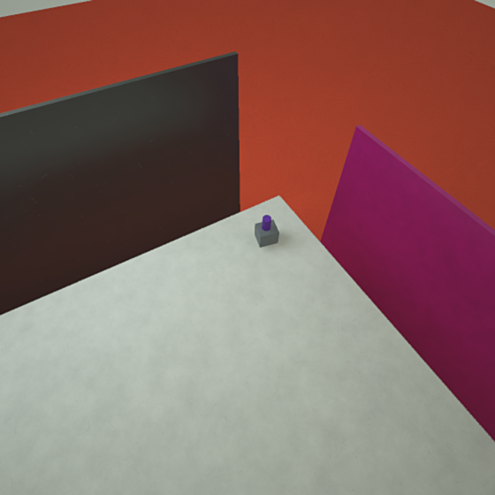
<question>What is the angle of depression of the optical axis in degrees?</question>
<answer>55 deg</answer>
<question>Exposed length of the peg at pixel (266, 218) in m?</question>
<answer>0.051m</answer>
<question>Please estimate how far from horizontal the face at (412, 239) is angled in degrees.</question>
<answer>90 deg</answer>
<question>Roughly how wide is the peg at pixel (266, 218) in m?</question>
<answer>0.031m</answer>
